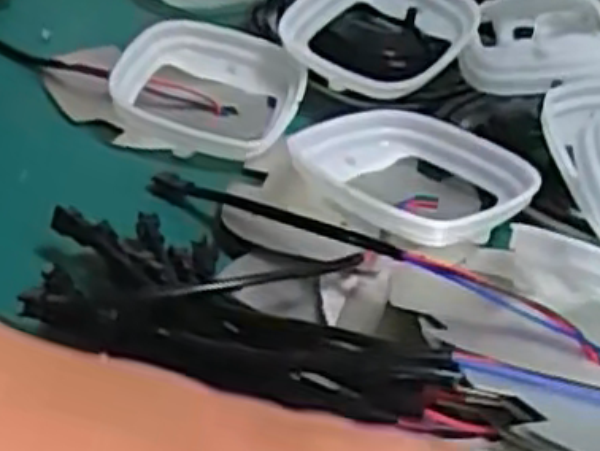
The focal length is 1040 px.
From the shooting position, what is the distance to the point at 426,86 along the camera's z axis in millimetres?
518

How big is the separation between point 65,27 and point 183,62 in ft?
0.43

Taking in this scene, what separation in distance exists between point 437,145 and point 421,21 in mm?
95

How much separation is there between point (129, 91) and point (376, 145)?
0.13 meters

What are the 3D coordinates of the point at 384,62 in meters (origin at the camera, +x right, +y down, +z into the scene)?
(0.046, -0.088, 0.554)

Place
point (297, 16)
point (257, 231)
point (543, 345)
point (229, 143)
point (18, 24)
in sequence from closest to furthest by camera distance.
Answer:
point (543, 345) < point (257, 231) < point (229, 143) < point (297, 16) < point (18, 24)

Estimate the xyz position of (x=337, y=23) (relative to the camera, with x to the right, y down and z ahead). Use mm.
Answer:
(21, -113, 573)

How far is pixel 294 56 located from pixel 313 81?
0.055 feet

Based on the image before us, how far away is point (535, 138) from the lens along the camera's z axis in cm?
46.6

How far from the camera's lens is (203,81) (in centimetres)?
55.1

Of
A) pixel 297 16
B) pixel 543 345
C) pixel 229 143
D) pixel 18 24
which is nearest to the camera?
pixel 543 345

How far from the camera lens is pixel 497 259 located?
1.457ft

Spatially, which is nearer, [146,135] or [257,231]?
[257,231]

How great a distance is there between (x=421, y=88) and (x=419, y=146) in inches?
1.30

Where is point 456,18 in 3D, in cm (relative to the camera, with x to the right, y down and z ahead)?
(8.5, -11.3, 55.9)

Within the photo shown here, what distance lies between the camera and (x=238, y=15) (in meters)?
0.62

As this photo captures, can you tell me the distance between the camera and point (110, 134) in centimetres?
50.6

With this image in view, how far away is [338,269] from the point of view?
1.326 ft

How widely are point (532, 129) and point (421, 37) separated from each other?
0.392 feet

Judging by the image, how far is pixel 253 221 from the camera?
42.8cm

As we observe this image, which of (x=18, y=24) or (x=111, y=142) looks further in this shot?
(x=18, y=24)

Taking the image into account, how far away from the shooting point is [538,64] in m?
0.52
